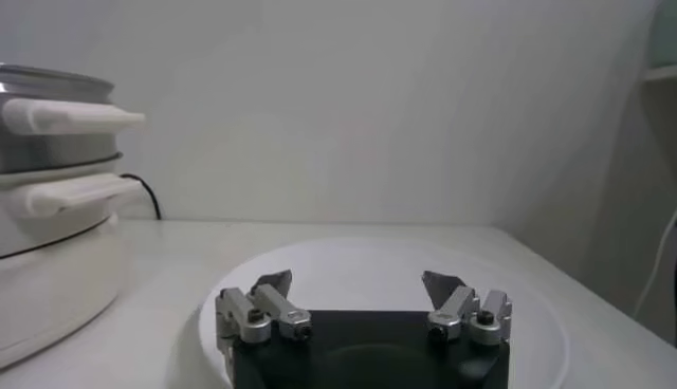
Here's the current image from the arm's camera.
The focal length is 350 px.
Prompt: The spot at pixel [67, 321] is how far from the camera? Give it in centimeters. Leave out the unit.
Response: 28.6

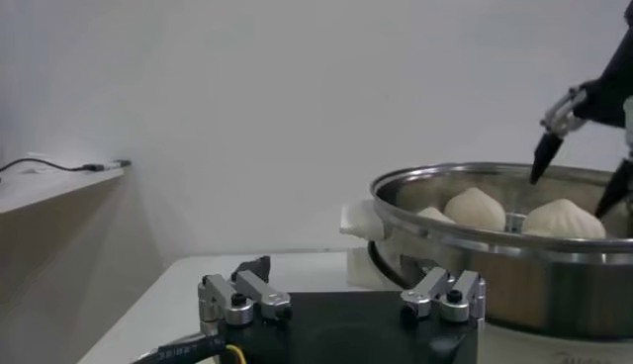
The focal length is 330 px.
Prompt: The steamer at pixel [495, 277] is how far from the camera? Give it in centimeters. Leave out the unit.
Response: 23.4

